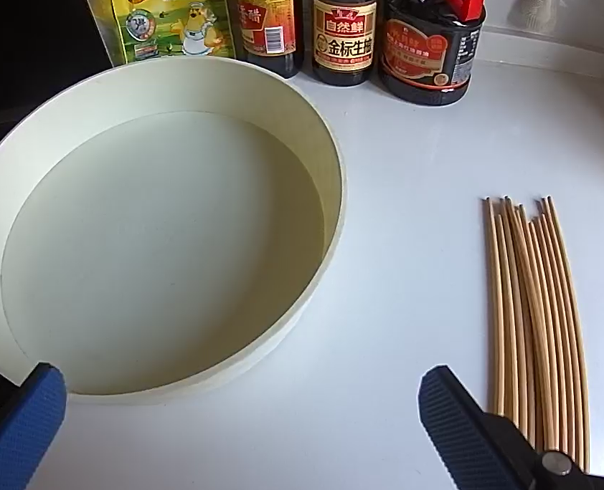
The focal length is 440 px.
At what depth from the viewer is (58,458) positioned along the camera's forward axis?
0.244 metres

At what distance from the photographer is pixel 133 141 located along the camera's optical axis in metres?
0.369

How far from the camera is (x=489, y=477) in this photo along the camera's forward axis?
74 mm

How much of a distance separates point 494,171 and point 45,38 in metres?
0.466

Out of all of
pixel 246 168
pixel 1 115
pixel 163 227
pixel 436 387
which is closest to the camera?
pixel 436 387

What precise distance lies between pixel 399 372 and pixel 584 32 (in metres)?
0.487

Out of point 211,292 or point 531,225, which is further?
point 531,225

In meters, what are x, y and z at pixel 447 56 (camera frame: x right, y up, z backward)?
(0.142, 0.175, -0.371)

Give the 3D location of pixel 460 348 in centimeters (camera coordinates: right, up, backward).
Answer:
(11.5, -7.3, -29.4)

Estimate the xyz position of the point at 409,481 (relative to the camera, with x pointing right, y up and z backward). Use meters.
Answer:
(0.073, -0.149, -0.246)

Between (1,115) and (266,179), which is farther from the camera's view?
(1,115)

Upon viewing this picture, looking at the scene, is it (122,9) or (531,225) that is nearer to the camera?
(531,225)

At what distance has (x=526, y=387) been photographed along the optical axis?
27.2cm

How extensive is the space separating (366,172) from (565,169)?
0.214 metres

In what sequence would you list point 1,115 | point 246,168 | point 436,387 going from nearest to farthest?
point 436,387, point 246,168, point 1,115

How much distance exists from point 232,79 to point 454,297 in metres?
0.250

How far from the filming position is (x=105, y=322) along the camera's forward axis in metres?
0.279

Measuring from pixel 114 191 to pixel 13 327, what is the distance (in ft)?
0.460

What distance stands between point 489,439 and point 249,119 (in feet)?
1.121

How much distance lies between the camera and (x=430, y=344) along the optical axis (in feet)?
0.973

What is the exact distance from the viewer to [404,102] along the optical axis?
430mm

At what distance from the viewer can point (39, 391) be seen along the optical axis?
8.4 cm

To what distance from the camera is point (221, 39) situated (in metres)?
0.434
